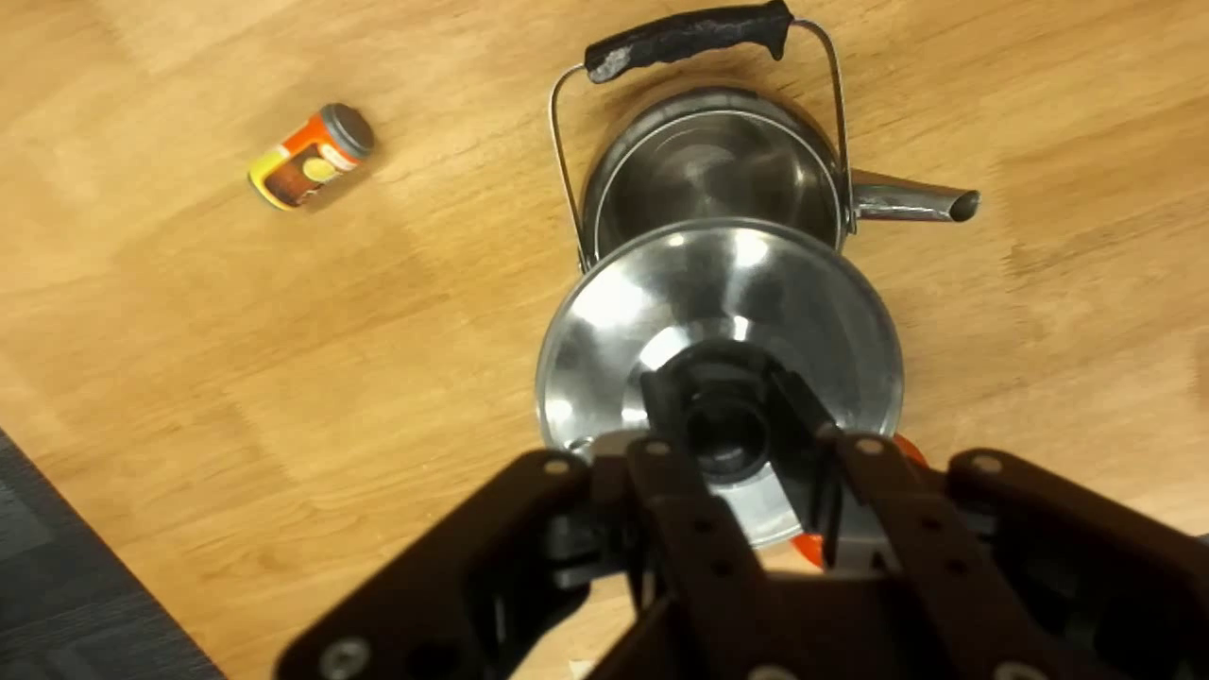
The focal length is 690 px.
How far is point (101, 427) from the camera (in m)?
0.422
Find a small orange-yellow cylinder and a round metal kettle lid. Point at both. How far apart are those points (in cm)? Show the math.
Small orange-yellow cylinder: pixel (312, 158), depth ~ 31.3 cm
Round metal kettle lid: pixel (802, 294), depth ~ 17.1 cm
Difference in the image plane ~ 19.5 cm
Depth difference = 31.3 - 17.1 = 14.2 cm
Total distance = sqrt(difference in the image plane**2 + depth difference**2) = sqrt(19.5**2 + 14.2**2) = 24.1 cm
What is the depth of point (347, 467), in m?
0.423
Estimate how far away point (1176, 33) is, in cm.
29.8
